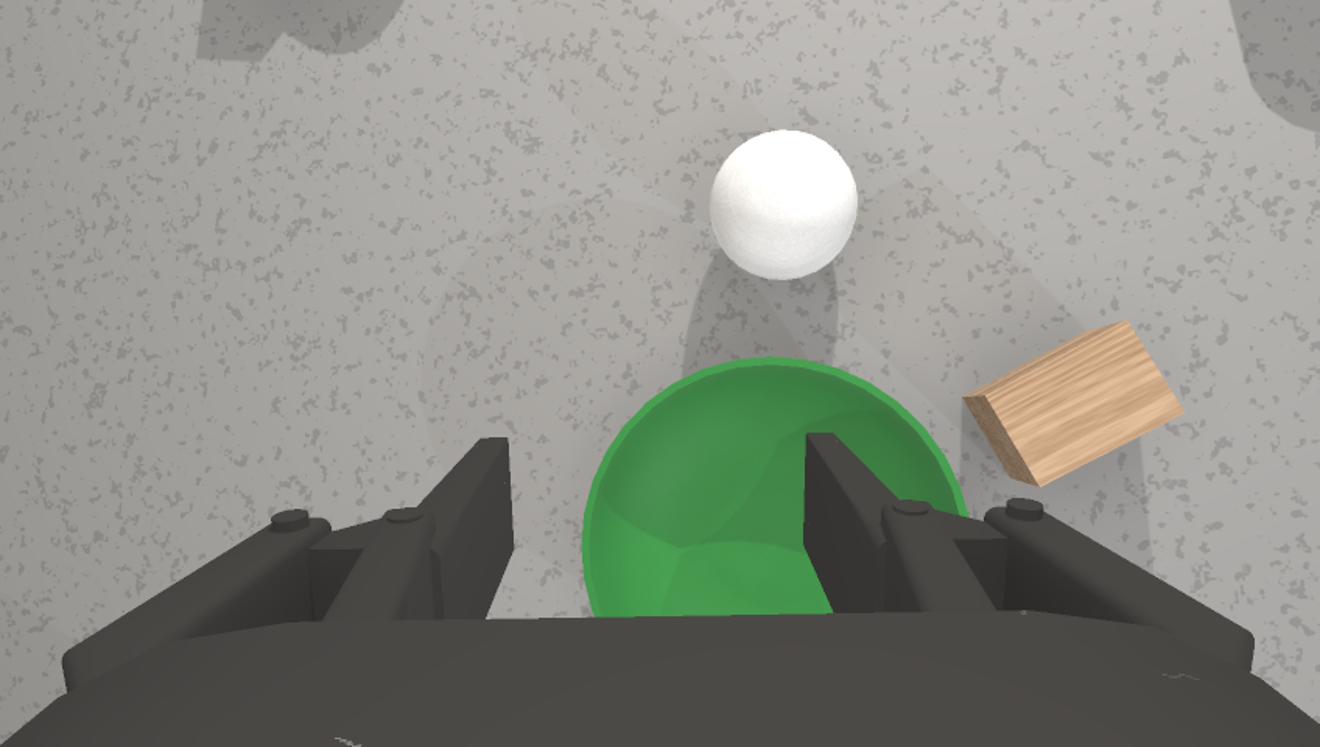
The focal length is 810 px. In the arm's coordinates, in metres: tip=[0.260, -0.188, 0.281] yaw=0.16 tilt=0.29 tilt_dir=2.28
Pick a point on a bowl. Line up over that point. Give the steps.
Bowl: at (738, 489)
Where the gripper would land: (726, 447)
Gap right in the image: about 0.005 m
Gap up in the image: about -0.018 m
Image right, in the arm's axes = (cos(yaw), sin(yaw)) = (cos(0.16), sin(0.16)) = (0.987, 0.159)
Image up, in the arm's axes = (-sin(yaw), cos(yaw)) = (-0.159, 0.987)
Move = gap right * image right + gap up * image up = 0.005 * (0.987, 0.159) + (-0.018) * (-0.159, 0.987) = (0.008, -0.017) m
New position = tip + move = (0.260, -0.188) + (0.008, -0.017) = (0.268, -0.205) m
Length of the move = sqrt(0.008^2 + (-0.017)^2) = 0.019 m
Lined up before the move (within 0.02 m)? 0.019 < 0.02, so yes
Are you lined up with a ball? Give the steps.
Ball: at (783, 204)
Where the gripper would land: (726, 447)
Gap right in the image: about 0.026 m
Gap up in the image: about 0.088 m
Image right, in the arm's axes = (cos(yaw), sin(yaw)) = (cos(0.16), sin(0.16)) = (0.987, 0.159)
Image up, in the arm's axes = (-sin(yaw), cos(yaw)) = (-0.159, 0.987)
Move = gap right * image right + gap up * image up = 0.026 * (0.987, 0.159) + 0.088 * (-0.159, 0.987) = (0.012, 0.091) m
New position = tip + move = (0.260, -0.188) + (0.012, 0.091) = (0.272, -0.097) m
Length of the move = sqrt(0.012^2 + 0.091^2) = 0.092 m
Lined up (within 0.02 m)? 0.092 >= 0.02, so no
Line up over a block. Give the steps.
Block: at (1073, 403)
Where the gripper would land: (726, 447)
Gap right in the image: about 0.125 m
Gap up in the image: about 0.016 m
Image right, in the arm's axes = (cos(yaw), sin(yaw)) = (cos(0.16), sin(0.16)) = (0.987, 0.159)
Image up, in the arm's axes = (-sin(yaw), cos(yaw)) = (-0.159, 0.987)
Move = gap right * image right + gap up * image up = 0.125 * (0.987, 0.159) + 0.016 * (-0.159, 0.987) = (0.121, 0.036) m
New position = tip + move = (0.260, -0.188) + (0.121, 0.036) = (0.381, -0.152) m
Length of the move = sqrt(0.121^2 + 0.036^2) = 0.126 m
Lined up before the move (within 0.02 m)? 0.126 >= 0.02, so no
